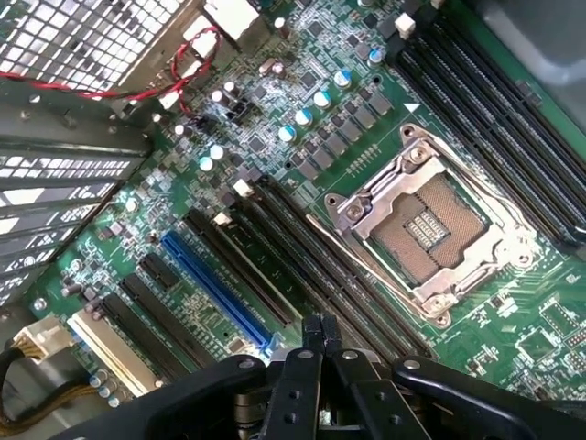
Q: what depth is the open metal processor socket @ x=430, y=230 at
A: 20.0 centimeters
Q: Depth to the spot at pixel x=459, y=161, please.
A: 19.2 centimeters
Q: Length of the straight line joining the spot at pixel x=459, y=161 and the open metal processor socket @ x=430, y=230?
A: 4.0 centimeters
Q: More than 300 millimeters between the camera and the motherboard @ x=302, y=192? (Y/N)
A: N
